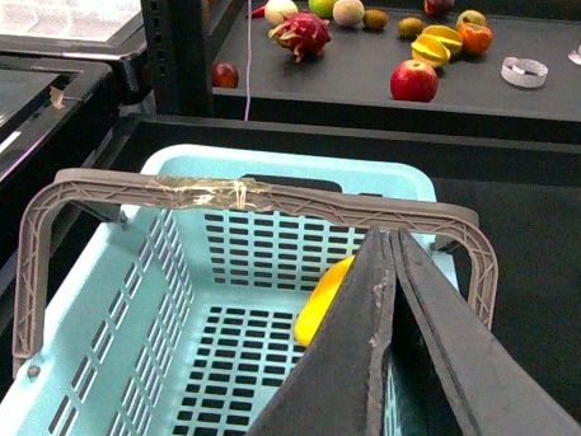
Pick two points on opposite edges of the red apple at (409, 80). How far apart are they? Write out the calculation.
Actual size ≈ 9.5 cm
Opposite edges: (390, 80), (437, 80)
Size in the image = 437 - 390 = 47 px
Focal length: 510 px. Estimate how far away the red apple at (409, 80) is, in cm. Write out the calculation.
Depth = focal length * actual size / size in the image = 510 * 9.5 / 47 = 103.1 cm
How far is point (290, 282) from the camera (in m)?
0.603
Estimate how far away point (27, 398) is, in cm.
30.7
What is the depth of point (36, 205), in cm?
30.3
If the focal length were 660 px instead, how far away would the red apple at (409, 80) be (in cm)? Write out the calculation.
Depth = focal length * actual size / size in the image = 660 * 9.5 / 47 = 133.4 cm
